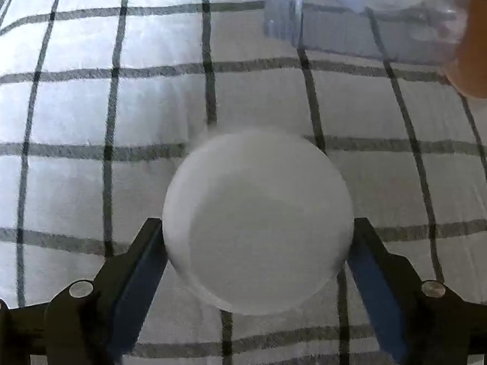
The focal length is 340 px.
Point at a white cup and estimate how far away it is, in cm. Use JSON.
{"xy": [258, 211], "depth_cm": 9.7}
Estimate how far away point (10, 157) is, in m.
0.170
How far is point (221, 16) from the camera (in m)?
0.218
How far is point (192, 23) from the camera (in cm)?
21.4
